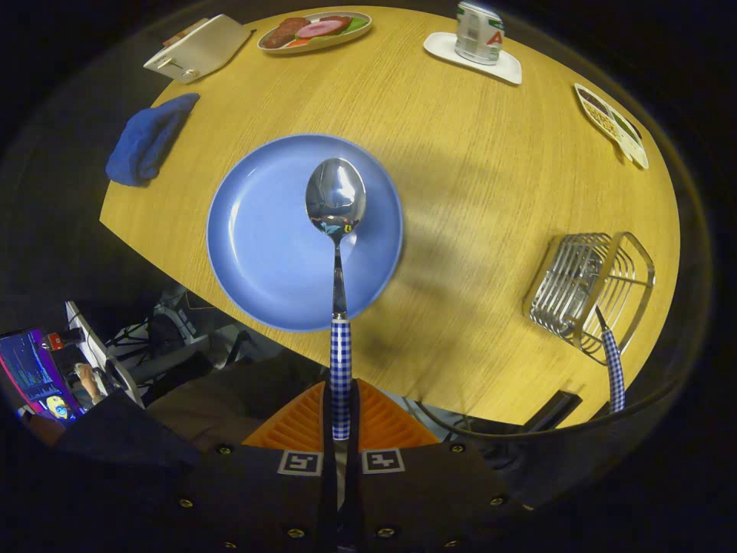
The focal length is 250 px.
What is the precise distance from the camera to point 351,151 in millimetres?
209

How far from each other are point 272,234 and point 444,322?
200mm

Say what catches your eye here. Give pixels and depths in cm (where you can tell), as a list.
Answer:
- screen (34, 376)
- wire cutlery holder (586, 288)
- white box (199, 47)
- divided snack dish (612, 123)
- spoon (337, 230): 14.4 cm
- white tray (504, 70)

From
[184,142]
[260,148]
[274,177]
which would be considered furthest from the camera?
[184,142]

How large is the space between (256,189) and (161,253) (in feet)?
0.703

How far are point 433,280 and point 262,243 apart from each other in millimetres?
177

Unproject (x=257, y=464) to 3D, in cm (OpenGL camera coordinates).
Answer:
(-3.2, -6.6, -5.0)

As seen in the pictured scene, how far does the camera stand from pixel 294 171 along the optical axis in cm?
23.0

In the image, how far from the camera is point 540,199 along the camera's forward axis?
202mm

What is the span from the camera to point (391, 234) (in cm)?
21.6

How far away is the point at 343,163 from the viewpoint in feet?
0.443

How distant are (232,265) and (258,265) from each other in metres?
0.029

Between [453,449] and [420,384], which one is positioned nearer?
[453,449]

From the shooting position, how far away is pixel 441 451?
61 millimetres

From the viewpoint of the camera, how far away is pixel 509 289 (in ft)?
0.717

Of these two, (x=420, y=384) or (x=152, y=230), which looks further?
(x=152, y=230)

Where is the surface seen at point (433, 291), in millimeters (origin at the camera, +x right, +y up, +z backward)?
(61, -16, -232)

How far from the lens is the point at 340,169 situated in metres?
0.135
